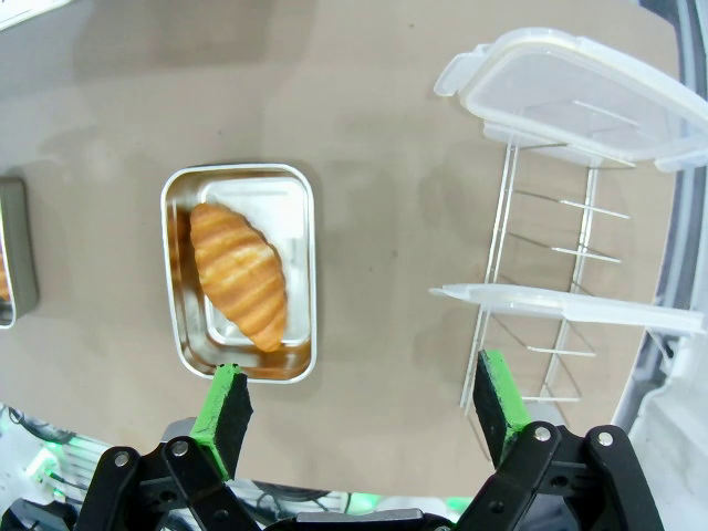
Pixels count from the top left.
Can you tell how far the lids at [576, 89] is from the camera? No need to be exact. 0.21 m.
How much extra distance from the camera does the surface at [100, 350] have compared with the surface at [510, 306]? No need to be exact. 0.18 m.
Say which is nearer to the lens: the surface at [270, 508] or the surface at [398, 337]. The surface at [398, 337].
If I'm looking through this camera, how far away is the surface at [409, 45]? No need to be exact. 0.31 m.
